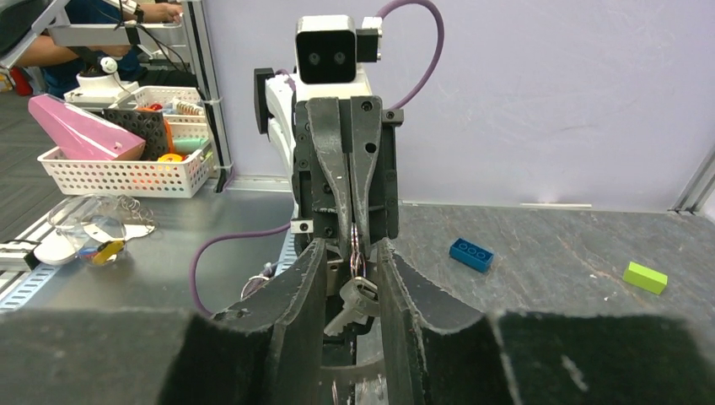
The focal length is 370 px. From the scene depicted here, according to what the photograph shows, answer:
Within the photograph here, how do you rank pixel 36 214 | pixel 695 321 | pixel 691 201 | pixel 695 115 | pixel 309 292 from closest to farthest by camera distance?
pixel 309 292, pixel 695 321, pixel 695 115, pixel 691 201, pixel 36 214

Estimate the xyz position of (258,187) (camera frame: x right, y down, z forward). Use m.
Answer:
(-0.206, -0.034, 0.774)

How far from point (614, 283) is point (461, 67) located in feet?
1.455

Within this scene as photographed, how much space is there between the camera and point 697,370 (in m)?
0.031

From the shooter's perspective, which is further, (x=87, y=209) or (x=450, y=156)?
(x=450, y=156)

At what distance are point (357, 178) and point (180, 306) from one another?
16.39 inches

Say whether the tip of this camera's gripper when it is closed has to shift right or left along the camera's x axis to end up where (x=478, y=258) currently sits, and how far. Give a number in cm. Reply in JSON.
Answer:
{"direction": "right", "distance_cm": 19.9}

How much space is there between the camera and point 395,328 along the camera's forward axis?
79mm

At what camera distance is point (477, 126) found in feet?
2.386

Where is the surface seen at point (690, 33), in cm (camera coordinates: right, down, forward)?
(57.2, -29.0, 61.9)

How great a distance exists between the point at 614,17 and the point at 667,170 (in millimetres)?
368

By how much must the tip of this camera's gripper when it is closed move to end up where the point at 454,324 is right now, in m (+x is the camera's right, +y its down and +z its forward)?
(0.020, 0.006, -0.081)

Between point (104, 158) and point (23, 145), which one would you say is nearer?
point (104, 158)

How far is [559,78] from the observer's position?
66.9 cm

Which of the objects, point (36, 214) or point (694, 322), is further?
point (36, 214)

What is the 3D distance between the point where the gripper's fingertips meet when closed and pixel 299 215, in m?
0.140

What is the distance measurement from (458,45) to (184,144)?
0.628m

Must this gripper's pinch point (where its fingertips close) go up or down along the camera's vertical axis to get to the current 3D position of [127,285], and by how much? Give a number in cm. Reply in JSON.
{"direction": "down", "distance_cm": 10.6}

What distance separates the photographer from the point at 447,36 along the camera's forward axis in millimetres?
636

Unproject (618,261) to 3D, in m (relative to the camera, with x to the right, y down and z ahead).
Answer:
(0.450, 0.098, 0.619)

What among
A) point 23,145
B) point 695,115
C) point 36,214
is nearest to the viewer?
point 695,115

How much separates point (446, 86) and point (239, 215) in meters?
0.460

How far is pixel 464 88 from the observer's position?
2.252 feet

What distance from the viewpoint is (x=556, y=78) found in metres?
0.668

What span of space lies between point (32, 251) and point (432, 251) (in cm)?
63.6

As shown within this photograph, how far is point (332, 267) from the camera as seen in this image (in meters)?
0.189

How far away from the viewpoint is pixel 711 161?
0.737 metres
